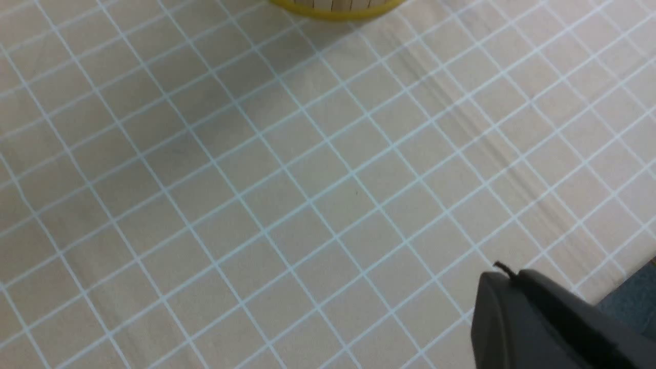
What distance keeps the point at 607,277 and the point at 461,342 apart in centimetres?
15.1

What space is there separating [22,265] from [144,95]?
0.172 m

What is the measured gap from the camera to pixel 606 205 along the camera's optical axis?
0.438m

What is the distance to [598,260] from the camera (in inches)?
16.53

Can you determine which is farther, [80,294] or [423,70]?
[423,70]

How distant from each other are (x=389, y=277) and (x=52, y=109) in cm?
32.8

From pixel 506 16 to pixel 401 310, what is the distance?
1.096 feet

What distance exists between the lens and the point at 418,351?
1.234ft

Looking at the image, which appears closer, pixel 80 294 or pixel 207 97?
pixel 80 294

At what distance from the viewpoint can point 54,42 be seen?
429 mm

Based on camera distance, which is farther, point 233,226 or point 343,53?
point 343,53

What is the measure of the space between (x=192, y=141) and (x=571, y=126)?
0.365m

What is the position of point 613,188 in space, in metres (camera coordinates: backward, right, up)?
(-0.445, 0.270, 0.001)

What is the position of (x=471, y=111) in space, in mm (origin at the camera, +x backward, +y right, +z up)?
(-454, 138, 77)

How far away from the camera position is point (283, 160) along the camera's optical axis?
1.365ft

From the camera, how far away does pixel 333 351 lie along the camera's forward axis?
36.8cm

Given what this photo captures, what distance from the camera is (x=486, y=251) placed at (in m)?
0.411

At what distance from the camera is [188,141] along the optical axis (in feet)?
1.351

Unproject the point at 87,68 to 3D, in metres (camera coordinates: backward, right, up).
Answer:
(-0.424, -0.222, 0.111)

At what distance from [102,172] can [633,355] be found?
401 mm

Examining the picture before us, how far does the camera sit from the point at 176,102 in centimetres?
42.2
